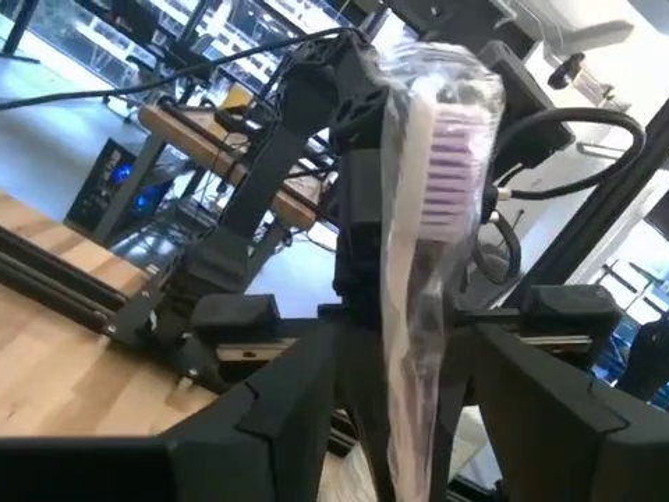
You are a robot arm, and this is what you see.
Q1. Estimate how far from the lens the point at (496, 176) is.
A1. It's roughly 233 millimeters from the lens.

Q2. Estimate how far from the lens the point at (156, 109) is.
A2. It's roughly 1800 millimeters from the lens.

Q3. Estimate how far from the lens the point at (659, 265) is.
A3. It's roughly 4458 millimeters from the lens.

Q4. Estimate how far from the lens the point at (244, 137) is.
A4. It's roughly 1975 millimeters from the lens.

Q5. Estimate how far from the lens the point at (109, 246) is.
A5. It's roughly 2016 millimeters from the lens.

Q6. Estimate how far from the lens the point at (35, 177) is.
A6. It's roughly 2589 millimeters from the lens.

